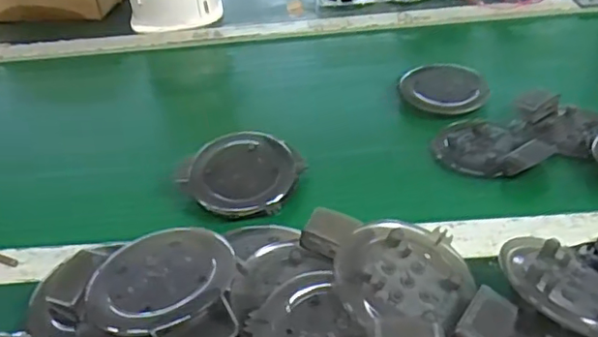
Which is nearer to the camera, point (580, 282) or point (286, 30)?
point (580, 282)

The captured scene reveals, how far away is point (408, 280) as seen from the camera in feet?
1.126

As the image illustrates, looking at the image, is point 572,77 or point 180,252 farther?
point 572,77

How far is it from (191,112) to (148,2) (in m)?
0.187

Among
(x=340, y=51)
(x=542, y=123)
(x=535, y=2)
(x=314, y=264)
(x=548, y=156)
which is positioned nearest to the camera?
(x=314, y=264)

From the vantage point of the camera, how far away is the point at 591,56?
80.4 cm

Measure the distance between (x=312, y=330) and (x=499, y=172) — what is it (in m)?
0.256

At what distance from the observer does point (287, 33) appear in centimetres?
77.5

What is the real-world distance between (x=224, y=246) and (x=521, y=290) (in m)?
0.180

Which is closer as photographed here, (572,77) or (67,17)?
(572,77)

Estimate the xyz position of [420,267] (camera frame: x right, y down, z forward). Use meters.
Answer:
(0.075, 0.061, 0.352)

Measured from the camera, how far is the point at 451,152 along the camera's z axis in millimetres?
517

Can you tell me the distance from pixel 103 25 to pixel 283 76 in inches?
11.65

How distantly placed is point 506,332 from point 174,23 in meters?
0.661

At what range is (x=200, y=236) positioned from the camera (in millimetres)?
375

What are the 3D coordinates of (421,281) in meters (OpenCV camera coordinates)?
(0.074, 0.068, 0.345)

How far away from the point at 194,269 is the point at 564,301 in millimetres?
218

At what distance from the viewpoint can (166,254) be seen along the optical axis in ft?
1.194

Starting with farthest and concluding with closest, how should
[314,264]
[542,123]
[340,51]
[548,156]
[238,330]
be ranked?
[340,51], [542,123], [548,156], [314,264], [238,330]

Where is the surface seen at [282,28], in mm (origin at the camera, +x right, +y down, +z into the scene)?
(-23, -190, 774)

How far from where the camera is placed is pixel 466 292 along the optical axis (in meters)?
0.345

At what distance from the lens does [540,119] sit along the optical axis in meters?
0.541

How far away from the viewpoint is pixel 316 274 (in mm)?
338
